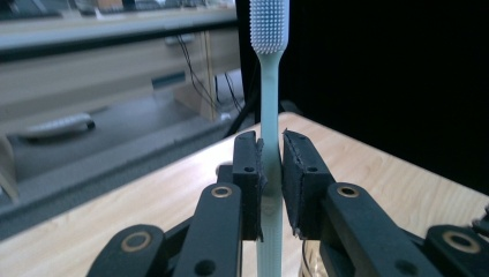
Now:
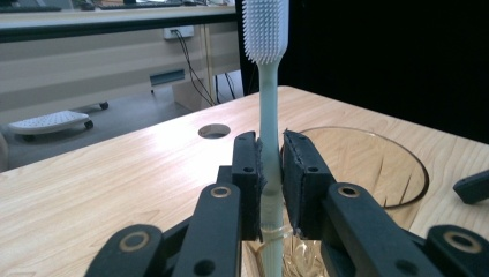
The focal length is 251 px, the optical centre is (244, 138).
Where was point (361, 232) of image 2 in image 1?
on the gripper
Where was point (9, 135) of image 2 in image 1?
[13, 137]
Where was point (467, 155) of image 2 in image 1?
[448, 199]
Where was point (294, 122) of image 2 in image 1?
hidden
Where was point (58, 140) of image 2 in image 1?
[61, 141]
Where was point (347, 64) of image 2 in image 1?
[345, 73]
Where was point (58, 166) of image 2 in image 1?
[97, 212]
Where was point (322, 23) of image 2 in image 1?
[321, 31]
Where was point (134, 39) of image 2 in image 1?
[135, 45]
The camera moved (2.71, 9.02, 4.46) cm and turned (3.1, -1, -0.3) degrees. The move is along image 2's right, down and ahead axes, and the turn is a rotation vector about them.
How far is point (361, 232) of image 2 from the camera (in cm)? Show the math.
Match in image 1: it moves with the camera, so can't triangulate
Depth by eye ≈ 5.6 cm
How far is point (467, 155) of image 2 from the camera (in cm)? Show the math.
Match in image 1: (448, 199)
Lens distortion: small
Without the rotation = (448, 199) rotated by (-3.1, 1, 0.3) degrees = (458, 216)
Disparity in y = 216 - 155 = 61 px
Pixels from centre = 216 - 138 = 78 px
Depth = (focal length × move down - pixels from centre × move ahead) / disparity = (251 × 9.02 - 78 × 4.46) / 61 = (2264.02 - 347.88) / 61 = 1916.14 / 61 = 31.4 cm
